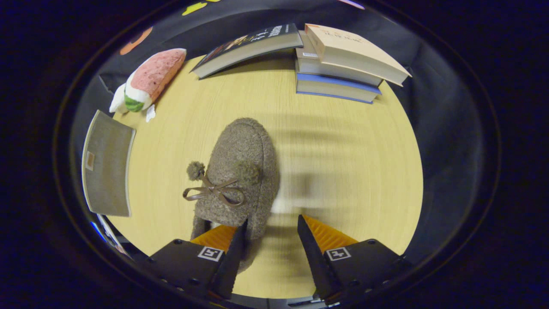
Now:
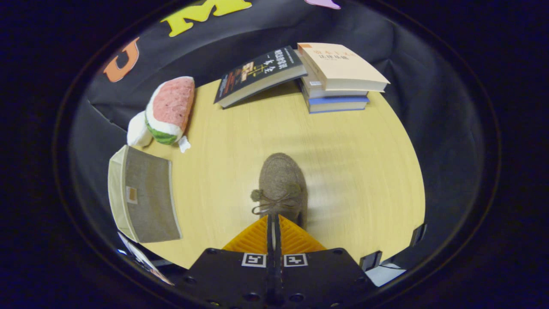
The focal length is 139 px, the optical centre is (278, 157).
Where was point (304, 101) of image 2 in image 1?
[293, 79]
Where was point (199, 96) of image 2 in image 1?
[185, 67]
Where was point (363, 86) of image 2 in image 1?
[373, 69]
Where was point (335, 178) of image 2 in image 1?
[306, 185]
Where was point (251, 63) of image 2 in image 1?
[245, 36]
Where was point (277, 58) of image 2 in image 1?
[273, 30]
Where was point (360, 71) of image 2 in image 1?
[373, 53]
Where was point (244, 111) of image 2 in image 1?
[219, 83]
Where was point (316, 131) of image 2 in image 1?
[298, 115]
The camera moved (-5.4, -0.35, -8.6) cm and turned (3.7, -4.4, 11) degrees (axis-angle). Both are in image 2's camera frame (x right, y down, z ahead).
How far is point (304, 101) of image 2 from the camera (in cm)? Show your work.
Match in image 1: (293, 79)
Lens distortion: too large to triangulate
Depth ≈ 34.4 cm
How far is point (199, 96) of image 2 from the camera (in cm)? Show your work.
Match in image 1: (185, 67)
Lens distortion: too large to triangulate
Depth ≈ 42.6 cm
